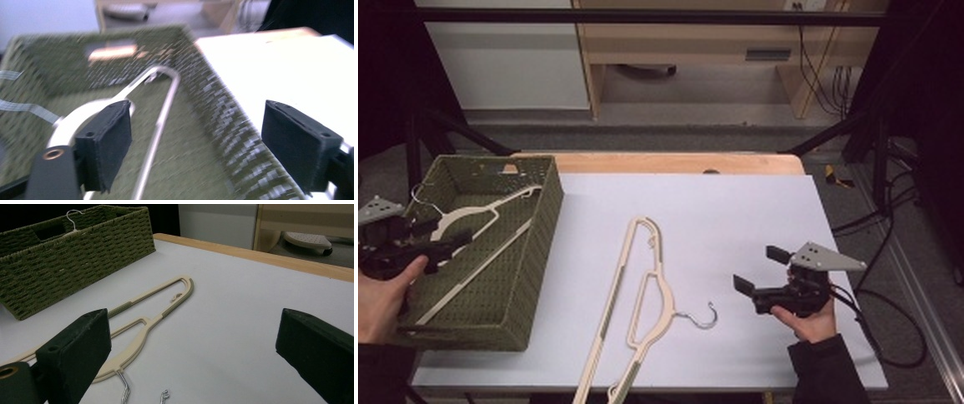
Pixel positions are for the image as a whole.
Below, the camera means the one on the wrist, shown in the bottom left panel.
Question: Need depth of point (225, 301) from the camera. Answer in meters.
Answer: 0.323 meters or so.

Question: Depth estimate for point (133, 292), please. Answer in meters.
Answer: Maybe 0.389 meters.

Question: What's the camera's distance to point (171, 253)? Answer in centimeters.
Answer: Close to 51.9 centimeters.

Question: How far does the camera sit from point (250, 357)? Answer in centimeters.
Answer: That's 23.3 centimeters.

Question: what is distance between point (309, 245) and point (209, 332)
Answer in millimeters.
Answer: It's about 1735 millimeters.

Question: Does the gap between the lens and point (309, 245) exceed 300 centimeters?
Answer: No.

